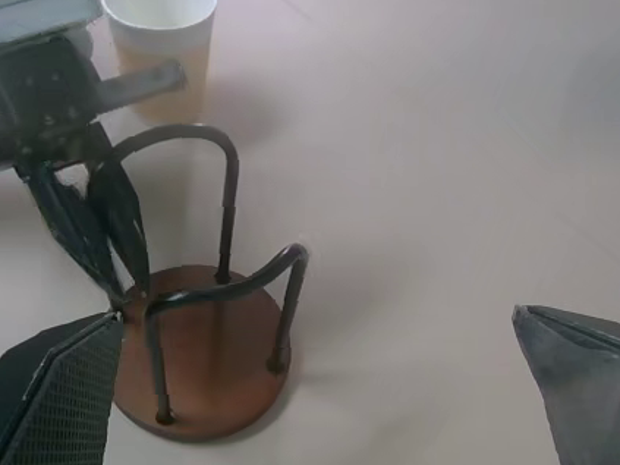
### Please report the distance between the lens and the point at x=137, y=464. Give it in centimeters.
26.8 cm

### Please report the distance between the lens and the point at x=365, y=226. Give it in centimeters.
38.6 cm

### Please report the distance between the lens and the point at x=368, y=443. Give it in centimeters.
29.7 cm

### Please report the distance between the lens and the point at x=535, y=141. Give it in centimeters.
47.4 cm

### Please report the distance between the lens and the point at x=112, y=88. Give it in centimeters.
23.1 cm

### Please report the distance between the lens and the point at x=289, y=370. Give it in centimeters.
31.3 cm

